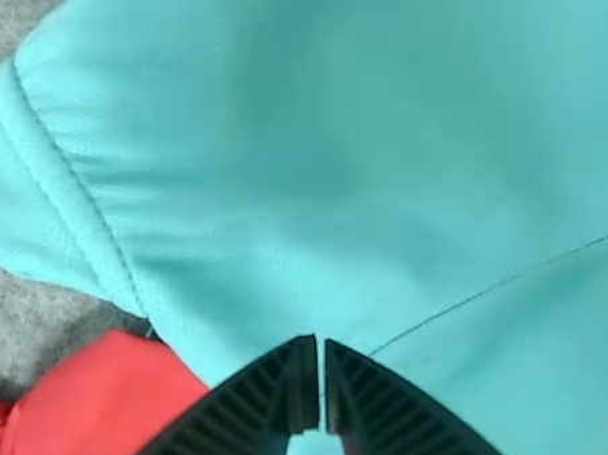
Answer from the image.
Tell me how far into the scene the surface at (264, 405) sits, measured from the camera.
10.6 cm

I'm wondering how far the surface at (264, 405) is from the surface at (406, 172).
7.4 cm

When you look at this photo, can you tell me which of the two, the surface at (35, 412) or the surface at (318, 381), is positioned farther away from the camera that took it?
the surface at (35, 412)

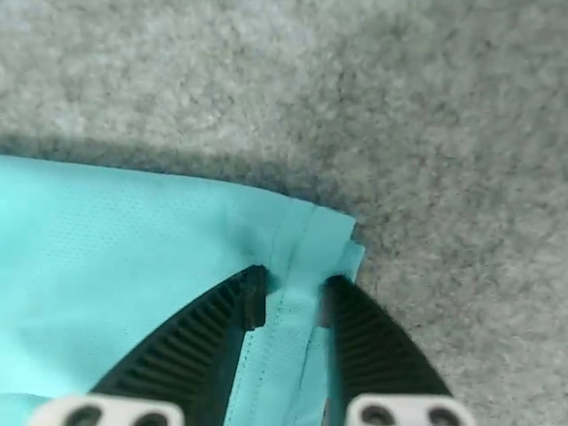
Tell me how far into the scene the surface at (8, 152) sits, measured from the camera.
11.4 cm

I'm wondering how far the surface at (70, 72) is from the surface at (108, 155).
2.3 cm

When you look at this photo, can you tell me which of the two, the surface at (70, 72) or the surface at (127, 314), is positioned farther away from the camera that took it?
the surface at (127, 314)

